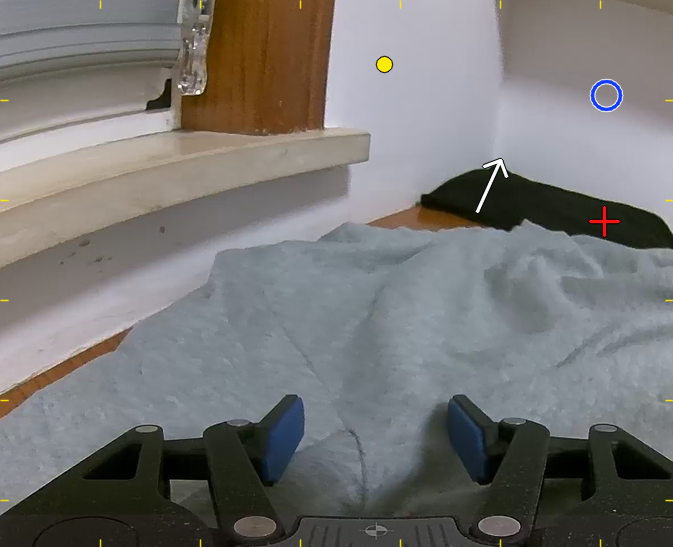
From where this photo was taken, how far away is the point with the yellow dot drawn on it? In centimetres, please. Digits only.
41.0

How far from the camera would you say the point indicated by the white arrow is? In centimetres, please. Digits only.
78.0

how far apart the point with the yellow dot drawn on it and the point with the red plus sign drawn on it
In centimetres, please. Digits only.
39.8

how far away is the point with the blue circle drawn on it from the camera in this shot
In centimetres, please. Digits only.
61.1

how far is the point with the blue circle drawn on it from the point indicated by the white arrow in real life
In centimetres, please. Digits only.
26.5

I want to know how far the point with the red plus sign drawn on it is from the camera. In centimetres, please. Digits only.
52.9

